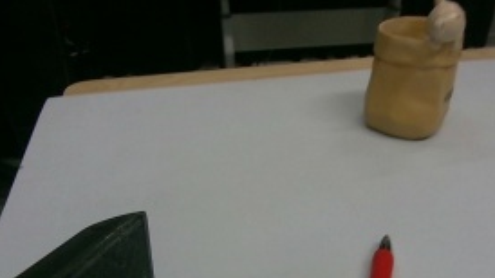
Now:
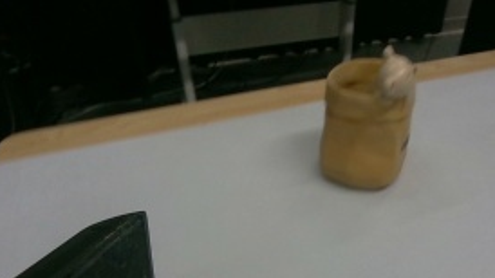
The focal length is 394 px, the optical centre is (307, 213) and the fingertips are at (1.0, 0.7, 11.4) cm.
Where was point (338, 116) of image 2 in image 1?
[386, 61]
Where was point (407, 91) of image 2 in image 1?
[456, 34]
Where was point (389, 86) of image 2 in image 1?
[440, 26]
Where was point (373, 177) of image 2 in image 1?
[414, 125]
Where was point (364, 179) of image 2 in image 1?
[406, 126]
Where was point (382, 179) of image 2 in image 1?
[423, 128]
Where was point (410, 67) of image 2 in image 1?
[461, 12]
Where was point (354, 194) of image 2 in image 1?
[395, 141]
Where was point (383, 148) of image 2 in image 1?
[428, 95]
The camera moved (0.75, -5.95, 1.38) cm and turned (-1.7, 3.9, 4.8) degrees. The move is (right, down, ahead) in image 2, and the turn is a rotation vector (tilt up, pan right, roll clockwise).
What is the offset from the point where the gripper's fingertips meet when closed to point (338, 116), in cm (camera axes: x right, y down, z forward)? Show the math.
In image 1: (386, 61)
Lens distortion: small
With the camera's turn undone = (386, 61) rotated by (1.7, -3.9, -4.8) degrees = (346, 44)
Parallax in y = 44 − 116 = -72 px
Pixels from centre = 44 − 213 = -169 px
Depth = (focal length × move down − pixels from centre × move ahead) ÷ parallax = (394 × (-5.95) − (-169) × 1.38) ÷ (-72) = (-2344.3 − (-233.22)) ÷ (-72) = -2111.08 ÷ (-72) = 29.3 cm
Right of the camera = (x − centre x) × depth ÷ focal length = (338 − 307) × 29.3 ÷ 394 = 2.3 cm
Down from the camera = (y − centre y) × depth ÷ focal length = (116 − 213) × 29.3 ÷ 394 = -7.2 cm
From the fingertips = (right, down, depth) − fingertips = (2.3, -7.2, 29.3) − (1.0, 0.7, 11.4) = (1.3, -7.9, 17.9) cm
Between the fingers? no
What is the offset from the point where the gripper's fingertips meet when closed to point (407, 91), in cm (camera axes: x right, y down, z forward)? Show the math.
In image 1: (456, 34)
Lens distortion: small
With the camera's turn undone = (456, 34) rotated by (1.7, -3.9, -4.8) degrees = (412, 13)
Parallax in y = 13 − 91 = -78 px
Pixels from centre = 13 − 213 = -200 px
Depth = (focal length × move down − pixels from centre × move ahead) ÷ parallax = (394 × (-5.95) − (-200) × 1.38) ÷ (-78) = (-2344.3 − (-276)) ÷ (-78) = -2068.3 ÷ (-78) = 26.5 cm
Right of the camera = (x − centre x) × depth ÷ focal length = (407 − 307) × 26.5 ÷ 394 = 6.7 cm
Down from the camera = (y − centre y) × depth ÷ focal length = (91 − 213) × 26.5 ÷ 394 = -8.2 cm
From the fingertips = (right, down, depth) − fingertips = (6.7, -8.2, 26.5) − (1.0, 0.7, 11.4) = (5.7, -8.9, 15.1) cm
Between the fingers? no
